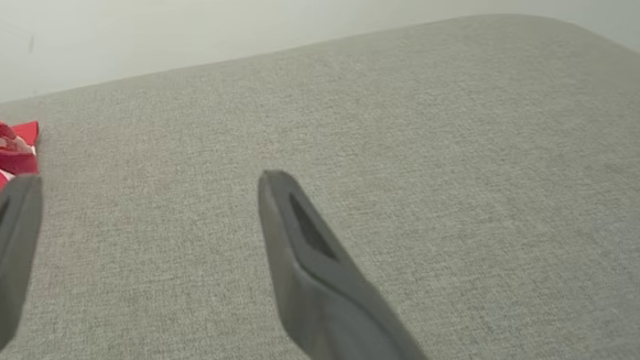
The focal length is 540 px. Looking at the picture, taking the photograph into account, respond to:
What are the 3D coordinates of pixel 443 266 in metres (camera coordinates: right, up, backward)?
(0.048, -0.035, -0.240)

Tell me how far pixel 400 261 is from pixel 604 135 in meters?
0.147

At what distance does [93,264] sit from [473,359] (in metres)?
0.156

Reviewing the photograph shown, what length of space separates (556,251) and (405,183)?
0.226ft

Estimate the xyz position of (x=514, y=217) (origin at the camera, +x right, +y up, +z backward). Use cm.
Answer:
(8.2, -1.6, -26.6)

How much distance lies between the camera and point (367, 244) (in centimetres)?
24.8

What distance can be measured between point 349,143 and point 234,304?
130 millimetres

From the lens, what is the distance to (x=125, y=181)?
285 mm

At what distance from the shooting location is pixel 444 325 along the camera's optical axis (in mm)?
217

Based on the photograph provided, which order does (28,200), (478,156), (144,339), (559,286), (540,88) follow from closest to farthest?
(28,200) < (144,339) < (559,286) < (478,156) < (540,88)

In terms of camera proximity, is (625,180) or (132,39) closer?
(625,180)

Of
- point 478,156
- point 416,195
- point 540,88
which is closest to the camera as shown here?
point 416,195

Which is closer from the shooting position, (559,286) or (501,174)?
(559,286)

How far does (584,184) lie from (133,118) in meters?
0.253

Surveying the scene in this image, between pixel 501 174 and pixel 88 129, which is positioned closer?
pixel 501 174

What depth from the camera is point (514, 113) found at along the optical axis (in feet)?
1.125

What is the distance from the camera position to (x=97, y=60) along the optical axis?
1.847ft

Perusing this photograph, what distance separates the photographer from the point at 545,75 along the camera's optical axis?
0.390 m

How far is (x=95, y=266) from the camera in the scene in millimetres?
231

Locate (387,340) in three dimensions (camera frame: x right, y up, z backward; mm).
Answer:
(9, -22, -78)

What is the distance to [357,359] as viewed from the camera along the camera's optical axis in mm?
76

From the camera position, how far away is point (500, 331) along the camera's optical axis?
21.6cm

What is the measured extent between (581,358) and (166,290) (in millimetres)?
150
